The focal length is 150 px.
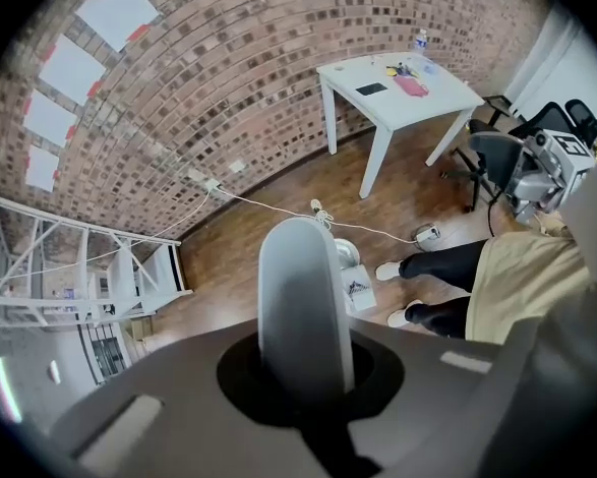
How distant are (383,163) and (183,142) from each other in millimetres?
1487

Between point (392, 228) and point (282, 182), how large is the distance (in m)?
1.007

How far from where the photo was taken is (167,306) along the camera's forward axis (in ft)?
4.893

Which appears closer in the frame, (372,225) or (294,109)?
(294,109)

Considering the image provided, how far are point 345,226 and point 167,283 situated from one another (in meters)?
1.797

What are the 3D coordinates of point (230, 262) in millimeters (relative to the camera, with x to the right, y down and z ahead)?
(-623, 220, 1345)

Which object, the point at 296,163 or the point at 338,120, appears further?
the point at 296,163

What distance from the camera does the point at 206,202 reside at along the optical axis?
1237mm

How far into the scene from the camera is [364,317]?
1.014m

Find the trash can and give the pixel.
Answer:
[343,252]

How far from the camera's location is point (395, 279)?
100.5cm

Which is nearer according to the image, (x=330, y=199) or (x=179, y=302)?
(x=330, y=199)

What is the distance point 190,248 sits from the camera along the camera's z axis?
4.922 ft

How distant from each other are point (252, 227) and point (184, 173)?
0.689 meters

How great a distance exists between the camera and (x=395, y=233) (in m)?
1.056

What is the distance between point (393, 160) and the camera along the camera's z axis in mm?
1138

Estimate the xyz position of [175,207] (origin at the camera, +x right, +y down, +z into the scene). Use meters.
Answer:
(-1.033, -0.254, 1.091)

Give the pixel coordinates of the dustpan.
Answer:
(360, 287)

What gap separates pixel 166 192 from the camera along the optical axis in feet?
2.991
